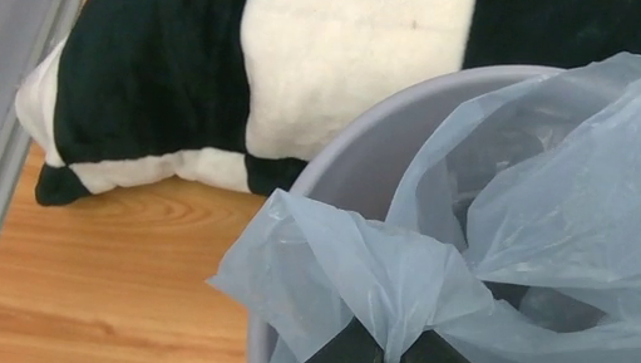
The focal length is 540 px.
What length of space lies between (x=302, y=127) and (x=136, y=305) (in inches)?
8.85

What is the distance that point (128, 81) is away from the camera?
1.322 ft

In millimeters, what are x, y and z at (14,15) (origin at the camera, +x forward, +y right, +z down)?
(606, -306, -165)

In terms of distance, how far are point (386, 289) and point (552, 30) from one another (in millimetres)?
308

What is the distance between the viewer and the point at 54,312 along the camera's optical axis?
0.481 meters

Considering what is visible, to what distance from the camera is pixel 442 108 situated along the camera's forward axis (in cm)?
25.0

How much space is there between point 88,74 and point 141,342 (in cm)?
21.8

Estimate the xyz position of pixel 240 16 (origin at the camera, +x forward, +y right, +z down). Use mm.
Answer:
(376, -51, -107)

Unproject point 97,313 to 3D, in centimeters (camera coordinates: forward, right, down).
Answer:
(47.9, -18.8, 11.3)

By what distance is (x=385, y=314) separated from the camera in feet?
0.340

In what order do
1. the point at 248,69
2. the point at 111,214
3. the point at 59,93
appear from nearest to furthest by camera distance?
the point at 248,69 → the point at 59,93 → the point at 111,214

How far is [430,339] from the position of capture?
3.96 inches

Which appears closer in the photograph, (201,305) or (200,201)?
(201,305)

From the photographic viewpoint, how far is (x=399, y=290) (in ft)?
0.350

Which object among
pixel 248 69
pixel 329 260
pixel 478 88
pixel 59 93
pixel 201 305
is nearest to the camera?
pixel 329 260

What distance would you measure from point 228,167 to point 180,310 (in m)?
0.137

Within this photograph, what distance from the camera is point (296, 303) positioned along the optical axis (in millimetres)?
132

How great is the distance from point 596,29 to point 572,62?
28 mm

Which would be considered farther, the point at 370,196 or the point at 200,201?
the point at 200,201

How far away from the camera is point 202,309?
0.478m

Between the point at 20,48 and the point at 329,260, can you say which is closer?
the point at 329,260

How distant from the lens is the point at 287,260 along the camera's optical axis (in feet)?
0.447
